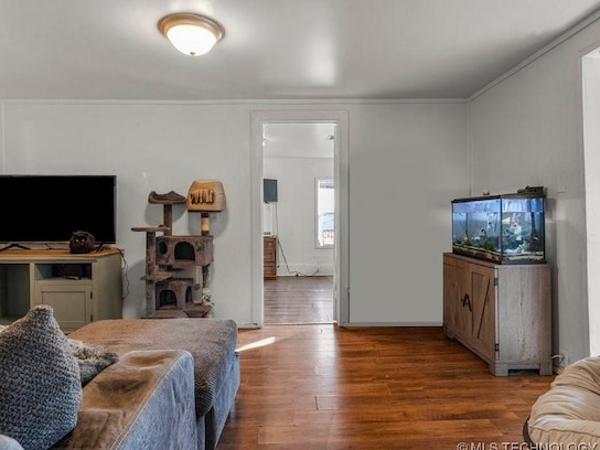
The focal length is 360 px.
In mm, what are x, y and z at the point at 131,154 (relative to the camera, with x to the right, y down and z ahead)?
(-1668, -695, 3633)

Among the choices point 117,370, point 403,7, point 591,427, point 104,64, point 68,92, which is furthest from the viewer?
point 68,92

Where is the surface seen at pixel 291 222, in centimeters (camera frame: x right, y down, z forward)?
(-16, -5, 699)

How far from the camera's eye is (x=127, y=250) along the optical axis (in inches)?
143

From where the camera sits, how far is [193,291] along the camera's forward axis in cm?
344

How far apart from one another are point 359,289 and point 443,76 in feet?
6.90

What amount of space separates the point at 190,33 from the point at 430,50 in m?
1.64

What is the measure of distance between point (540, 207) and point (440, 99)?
1.62 metres

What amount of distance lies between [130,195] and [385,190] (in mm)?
2556

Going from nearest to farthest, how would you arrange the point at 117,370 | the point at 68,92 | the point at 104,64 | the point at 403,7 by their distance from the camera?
the point at 117,370
the point at 403,7
the point at 104,64
the point at 68,92

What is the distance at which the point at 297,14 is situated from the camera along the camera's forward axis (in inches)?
83.6

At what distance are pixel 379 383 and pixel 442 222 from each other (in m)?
1.93

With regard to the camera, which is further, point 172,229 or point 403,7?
point 172,229

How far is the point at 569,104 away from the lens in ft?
7.72

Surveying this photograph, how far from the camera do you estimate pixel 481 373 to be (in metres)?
2.51

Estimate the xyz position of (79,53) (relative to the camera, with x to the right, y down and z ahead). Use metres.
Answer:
(-1.57, -1.22, 2.62)

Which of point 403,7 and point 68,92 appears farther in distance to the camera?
point 68,92

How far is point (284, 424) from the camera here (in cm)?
194

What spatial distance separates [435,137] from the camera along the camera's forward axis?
3.68m

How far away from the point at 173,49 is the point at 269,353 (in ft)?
7.84

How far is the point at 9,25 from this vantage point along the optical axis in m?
2.25

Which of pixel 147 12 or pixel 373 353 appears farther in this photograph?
pixel 373 353

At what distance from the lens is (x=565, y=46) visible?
237cm
